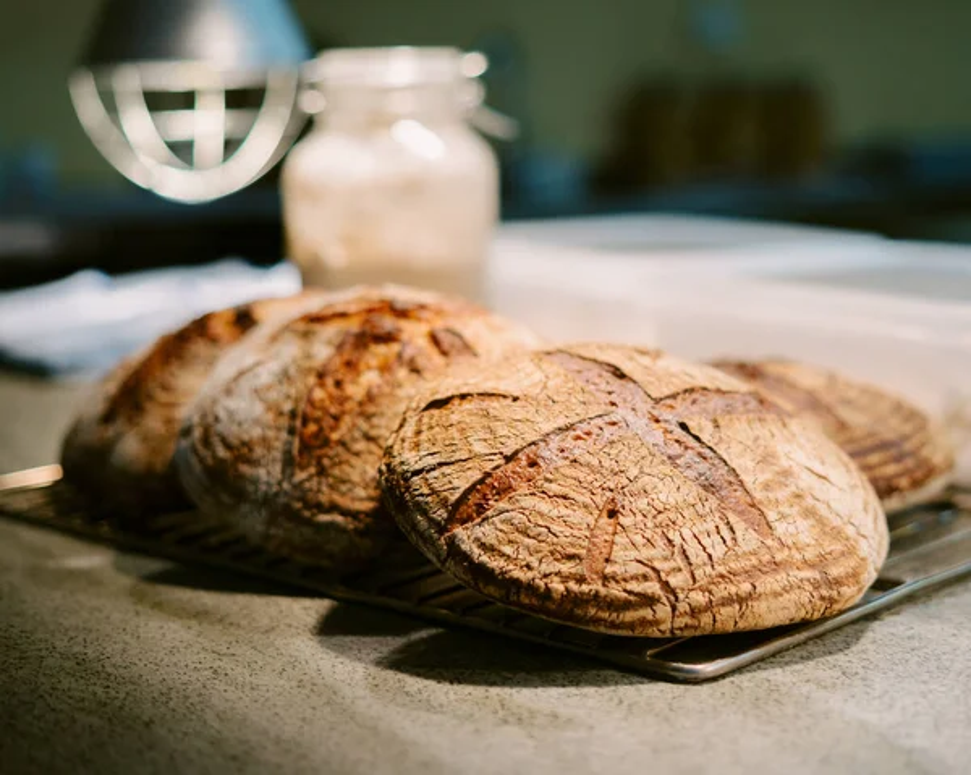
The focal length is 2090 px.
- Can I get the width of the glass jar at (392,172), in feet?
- 0.4 ft.
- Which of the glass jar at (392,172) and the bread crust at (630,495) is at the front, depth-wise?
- The bread crust.
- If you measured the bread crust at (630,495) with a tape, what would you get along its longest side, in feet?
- 0.7 ft.
